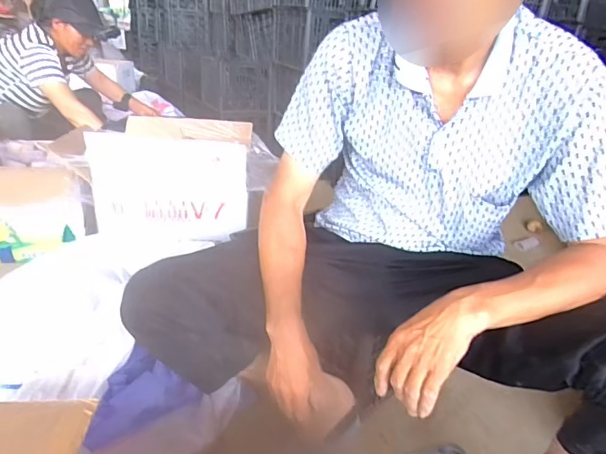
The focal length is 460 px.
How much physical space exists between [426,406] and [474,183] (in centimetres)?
35.3

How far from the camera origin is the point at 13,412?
56.8cm

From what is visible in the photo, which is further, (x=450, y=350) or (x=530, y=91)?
(x=530, y=91)

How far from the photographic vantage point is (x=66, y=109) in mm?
1654

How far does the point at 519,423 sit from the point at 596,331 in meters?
0.529

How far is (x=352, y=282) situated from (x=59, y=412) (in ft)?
1.627

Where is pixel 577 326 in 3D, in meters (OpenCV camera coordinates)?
(0.365, 0.132, 0.605)

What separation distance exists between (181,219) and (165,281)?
676 millimetres

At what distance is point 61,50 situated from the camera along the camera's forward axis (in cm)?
172.5

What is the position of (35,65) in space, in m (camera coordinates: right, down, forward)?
(-0.988, -0.597, 1.686)

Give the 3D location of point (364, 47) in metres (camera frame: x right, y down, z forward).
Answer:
(0.095, -0.278, 0.707)

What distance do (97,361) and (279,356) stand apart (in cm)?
30.6

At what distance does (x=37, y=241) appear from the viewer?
1516mm

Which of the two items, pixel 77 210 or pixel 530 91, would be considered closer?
pixel 530 91

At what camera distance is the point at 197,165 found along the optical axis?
1298 mm

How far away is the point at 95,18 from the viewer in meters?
1.724

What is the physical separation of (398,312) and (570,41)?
0.486 m

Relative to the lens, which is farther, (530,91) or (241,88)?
(241,88)

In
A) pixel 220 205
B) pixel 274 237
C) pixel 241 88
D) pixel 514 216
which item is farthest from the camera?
pixel 241 88

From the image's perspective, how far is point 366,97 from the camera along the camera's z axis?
0.737 metres

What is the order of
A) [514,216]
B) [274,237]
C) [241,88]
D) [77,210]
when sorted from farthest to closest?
1. [241,88]
2. [514,216]
3. [77,210]
4. [274,237]

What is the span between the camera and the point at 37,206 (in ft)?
4.830

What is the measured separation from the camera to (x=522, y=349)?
669 mm
